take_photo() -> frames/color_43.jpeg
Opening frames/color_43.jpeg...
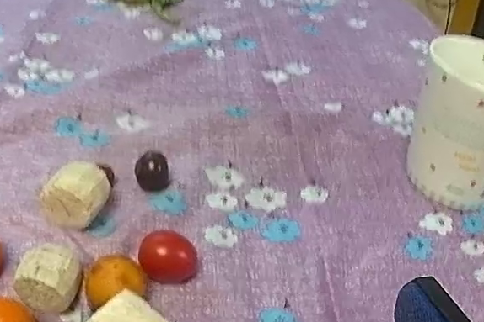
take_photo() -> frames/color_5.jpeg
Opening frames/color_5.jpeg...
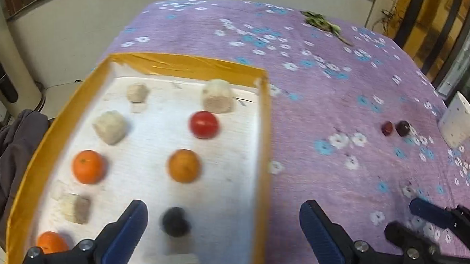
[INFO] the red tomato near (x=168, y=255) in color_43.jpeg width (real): 3.4 centimeters.
